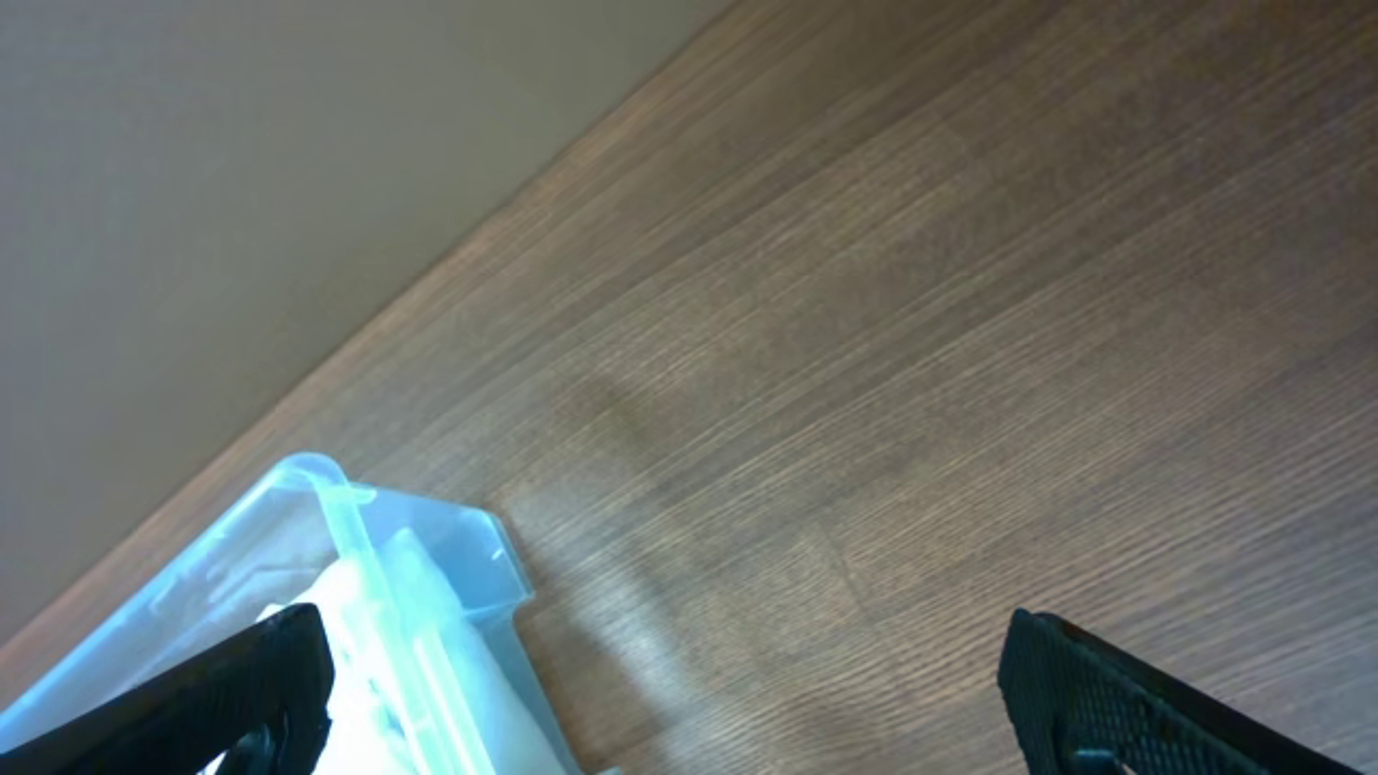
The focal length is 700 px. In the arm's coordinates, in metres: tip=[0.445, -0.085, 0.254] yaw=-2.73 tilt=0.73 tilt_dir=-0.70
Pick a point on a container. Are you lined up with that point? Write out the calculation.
Container: at (399, 560)
Going straight down, the gripper lands at: (888, 567)
Offset right in the image ≈ -0.198 m
Offset up in the image ≈ 0.002 m
Image right, in the arm's axes = (cos(yaw), sin(yaw)) = (cos(-2.73), sin(-2.73)) = (-0.916, -0.400)
Image up, in the arm's axes = (-sin(yaw), cos(yaw)) = (0.400, -0.916)
Move = offset right · image right + offset up · image up = -0.198 · (-0.916, -0.400) + 0.002 · (0.400, -0.916) = (0.182, 0.077) m
Goal = tip + move = (0.445, -0.085) + (0.182, 0.077) = (0.627, -0.008) m
Distance to move = √(0.182² + 0.077²) = 0.198 m
Lined up (within 0.02 m)? 0.198 ≥ 0.02, so no
